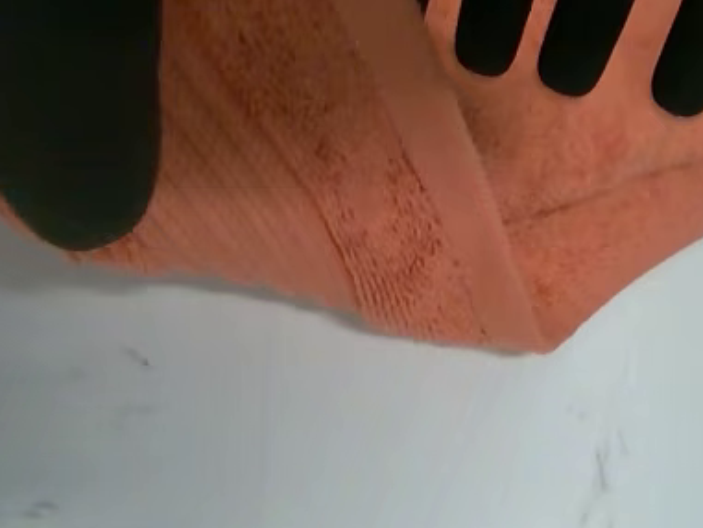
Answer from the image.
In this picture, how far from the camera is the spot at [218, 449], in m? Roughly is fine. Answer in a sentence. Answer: The spot at [218, 449] lies at roughly 0.18 meters from the camera.
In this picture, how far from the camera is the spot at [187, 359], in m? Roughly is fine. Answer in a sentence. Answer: The spot at [187, 359] lies at roughly 0.17 meters from the camera.
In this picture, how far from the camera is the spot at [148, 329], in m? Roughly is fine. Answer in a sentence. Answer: The spot at [148, 329] lies at roughly 0.17 meters from the camera.
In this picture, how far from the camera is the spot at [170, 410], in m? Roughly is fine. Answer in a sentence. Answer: The spot at [170, 410] lies at roughly 0.17 meters from the camera.
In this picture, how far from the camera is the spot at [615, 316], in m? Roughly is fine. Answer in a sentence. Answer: The spot at [615, 316] lies at roughly 0.29 meters from the camera.
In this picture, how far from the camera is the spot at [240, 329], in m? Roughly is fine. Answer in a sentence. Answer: The spot at [240, 329] lies at roughly 0.18 meters from the camera.
